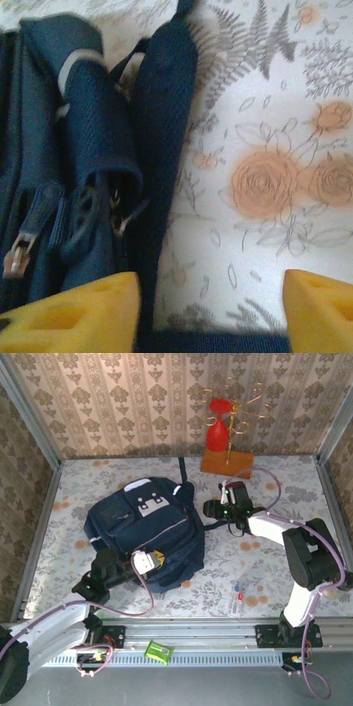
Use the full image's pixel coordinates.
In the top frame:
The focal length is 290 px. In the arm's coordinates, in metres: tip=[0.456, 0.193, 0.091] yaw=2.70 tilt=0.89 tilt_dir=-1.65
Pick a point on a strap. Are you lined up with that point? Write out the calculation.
Strap: at (162, 110)
Where the gripper would land if lowered vertically: (265, 286)
Error right in the image ~ -0.053 m
Error up in the image ~ 0.111 m
Image right, in the arm's axes = (cos(yaw), sin(yaw)) = (cos(2.70), sin(2.70)) = (-0.904, 0.427)
Image up, in the arm's axes = (-sin(yaw), cos(yaw)) = (-0.427, -0.904)
Move = error right * image right + error up * image up = -0.053 * (-0.904, 0.427) + 0.111 * (-0.427, -0.904) = (0.001, -0.123) m
Target = tip + move = (0.456, 0.193) + (0.001, -0.123) = (0.457, 0.070) m
Length of the move = sqrt(0.001**2 + (-0.123)**2) = 0.123 m
Lined up (within 0.02 m)? 0.123 >= 0.02, so no
